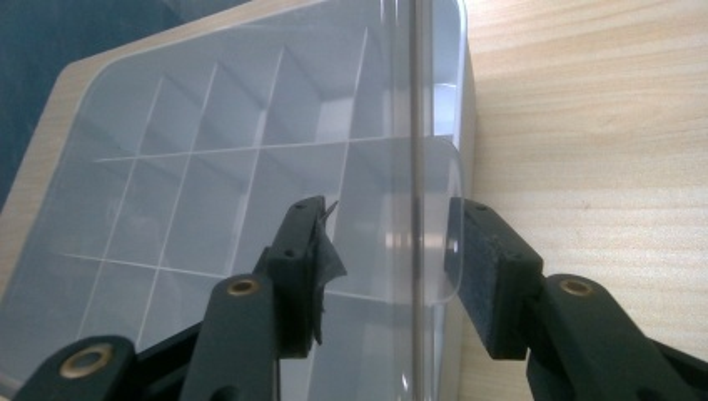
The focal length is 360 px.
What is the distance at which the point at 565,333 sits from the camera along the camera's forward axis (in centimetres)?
6.0

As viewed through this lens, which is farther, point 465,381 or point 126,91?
point 126,91

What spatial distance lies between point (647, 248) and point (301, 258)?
7.34 inches

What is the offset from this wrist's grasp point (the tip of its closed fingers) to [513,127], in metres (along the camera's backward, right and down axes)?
(-0.107, 0.088, -0.050)

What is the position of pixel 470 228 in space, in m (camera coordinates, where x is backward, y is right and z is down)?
(-0.089, 0.029, 0.007)

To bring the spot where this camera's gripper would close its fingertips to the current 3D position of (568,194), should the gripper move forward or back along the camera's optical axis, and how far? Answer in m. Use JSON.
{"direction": "forward", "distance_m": 0.085}

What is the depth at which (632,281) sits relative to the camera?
176 millimetres

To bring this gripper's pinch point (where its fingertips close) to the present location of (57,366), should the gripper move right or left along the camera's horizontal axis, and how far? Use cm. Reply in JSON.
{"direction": "left", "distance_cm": 5.4}

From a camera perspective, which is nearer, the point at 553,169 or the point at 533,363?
the point at 533,363

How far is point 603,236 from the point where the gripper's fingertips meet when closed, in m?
0.14

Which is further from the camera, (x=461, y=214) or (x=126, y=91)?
(x=126, y=91)

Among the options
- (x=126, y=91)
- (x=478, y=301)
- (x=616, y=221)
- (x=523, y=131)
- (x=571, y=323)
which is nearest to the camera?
(x=571, y=323)

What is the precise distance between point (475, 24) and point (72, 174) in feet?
1.05

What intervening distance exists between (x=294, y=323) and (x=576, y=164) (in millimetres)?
189

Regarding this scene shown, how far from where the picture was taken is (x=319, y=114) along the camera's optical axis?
27.9 cm

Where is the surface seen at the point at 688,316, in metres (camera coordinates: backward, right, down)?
(-0.164, 0.153, 0.053)

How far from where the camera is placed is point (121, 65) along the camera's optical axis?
0.898ft

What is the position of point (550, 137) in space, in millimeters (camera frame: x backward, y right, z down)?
(-209, 114, -36)

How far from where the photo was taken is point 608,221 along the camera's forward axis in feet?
0.61

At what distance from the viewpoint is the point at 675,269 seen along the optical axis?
0.559 feet

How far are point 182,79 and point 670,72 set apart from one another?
1.020 feet

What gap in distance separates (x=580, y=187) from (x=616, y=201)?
0.02 metres

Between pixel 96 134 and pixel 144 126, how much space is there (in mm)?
40

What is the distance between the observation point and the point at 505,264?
0.237ft

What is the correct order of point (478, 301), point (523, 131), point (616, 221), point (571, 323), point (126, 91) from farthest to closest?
point (126, 91), point (523, 131), point (616, 221), point (478, 301), point (571, 323)

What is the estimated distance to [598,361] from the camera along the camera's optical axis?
0.05 m

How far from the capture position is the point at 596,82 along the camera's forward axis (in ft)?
0.67
